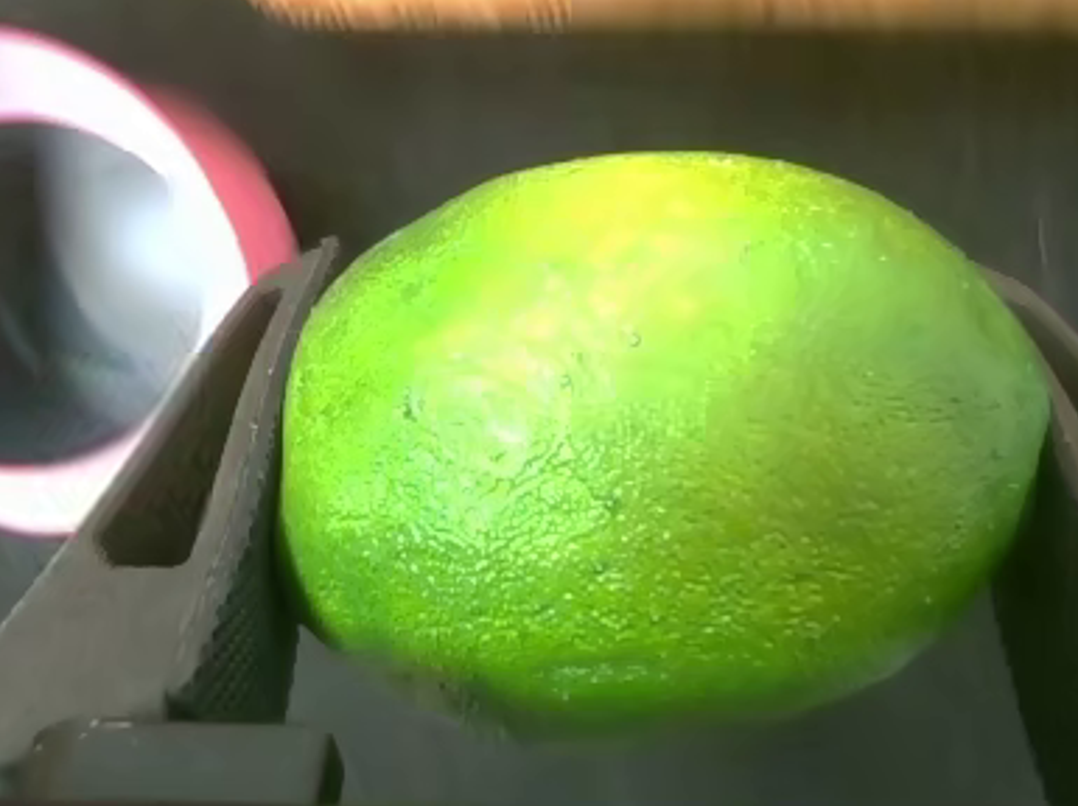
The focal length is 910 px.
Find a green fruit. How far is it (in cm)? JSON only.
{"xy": [667, 407], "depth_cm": 7.7}
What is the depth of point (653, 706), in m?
0.08
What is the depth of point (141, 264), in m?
0.23
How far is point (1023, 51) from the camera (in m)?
0.22
